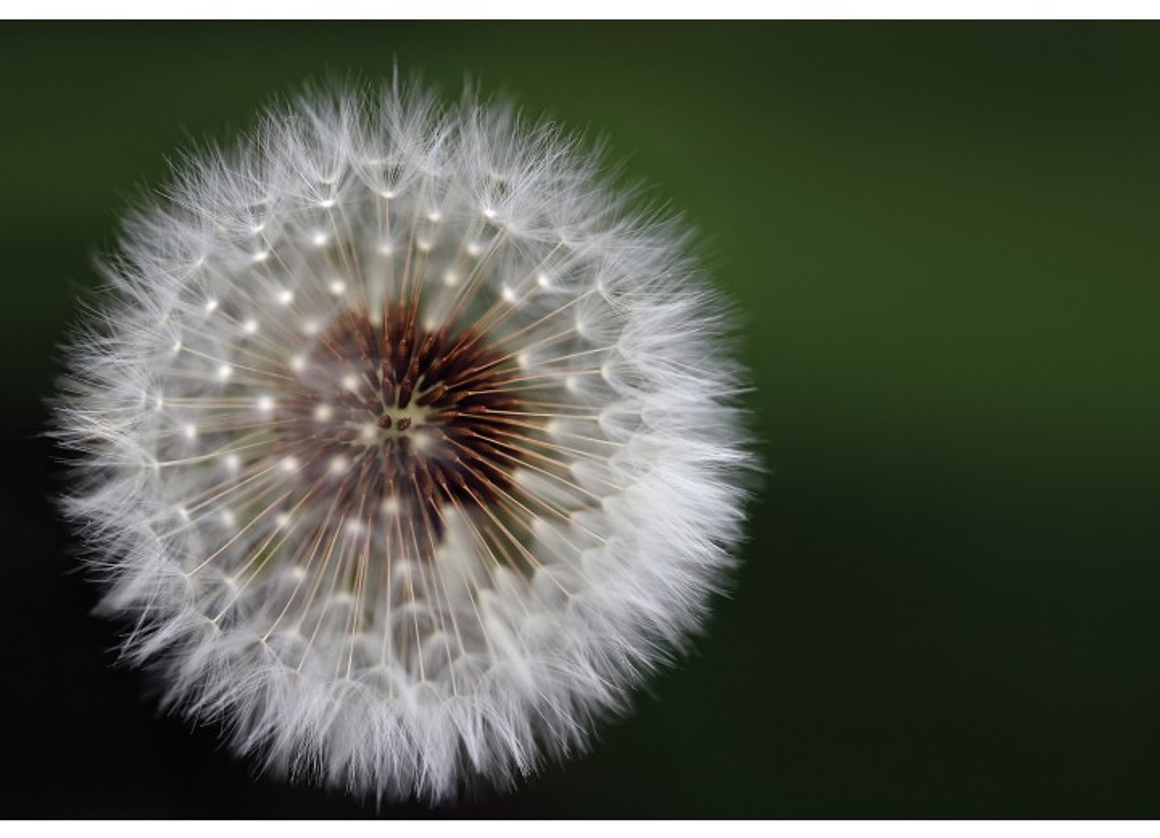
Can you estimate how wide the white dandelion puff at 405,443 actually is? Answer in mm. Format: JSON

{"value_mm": 44}

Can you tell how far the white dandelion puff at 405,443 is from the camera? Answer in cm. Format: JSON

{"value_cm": 9.4}

